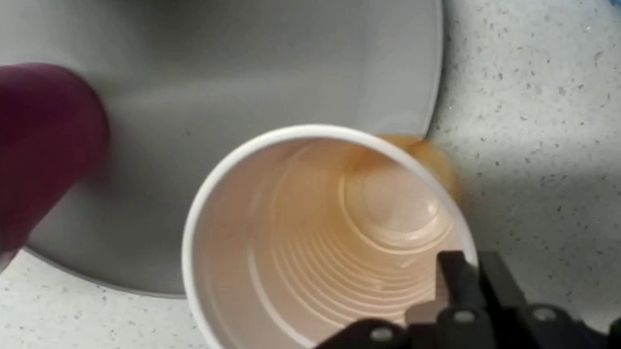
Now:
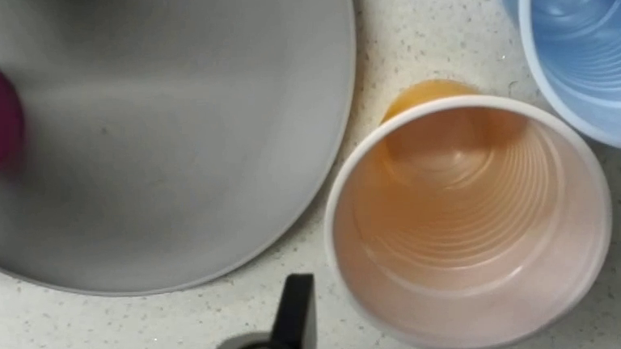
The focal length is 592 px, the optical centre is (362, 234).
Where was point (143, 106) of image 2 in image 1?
[226, 105]
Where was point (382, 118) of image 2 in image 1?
[465, 99]
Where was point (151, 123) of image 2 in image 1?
[234, 121]
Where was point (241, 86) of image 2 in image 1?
[323, 78]
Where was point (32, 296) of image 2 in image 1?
[118, 305]
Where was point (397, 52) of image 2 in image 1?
[479, 31]
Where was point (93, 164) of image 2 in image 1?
[177, 167]
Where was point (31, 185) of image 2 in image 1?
[117, 192]
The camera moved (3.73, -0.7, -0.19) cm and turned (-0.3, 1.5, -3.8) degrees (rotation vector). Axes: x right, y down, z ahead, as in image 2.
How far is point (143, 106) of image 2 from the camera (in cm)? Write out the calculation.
In image 1: (226, 105)
Lens distortion: small
With the camera's turn undone = (226, 105) rotated by (0.3, -1.5, 3.8) degrees = (218, 92)
Parallax in x = 218 - 143 = 75 px
Pixels from centre = 218 - 362 = -144 px
Depth = (focal length * move right - pixels from centre * move ahead) / parallax = (592 * 3.73 - (-144) * (-0.19)) / 75 = (2208.16 - 27.36) / 75 = 2180.8 / 75 = 29.1 cm
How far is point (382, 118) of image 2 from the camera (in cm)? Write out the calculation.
In image 1: (465, 99)
Lens distortion: small
With the camera's turn undone = (465, 99) rotated by (0.3, -1.5, 3.8) degrees = (458, 103)
Parallax in x = 458 - 382 = 76 px
Pixels from centre = 458 - 362 = 96 px
Depth = (focal length * move right - pixels from centre * move ahead) / parallax = (592 * 3.73 - 96 * (-0.19)) / 76 = (2208.16 - (-18.24)) / 76 = 2226.4 / 76 = 29.3 cm
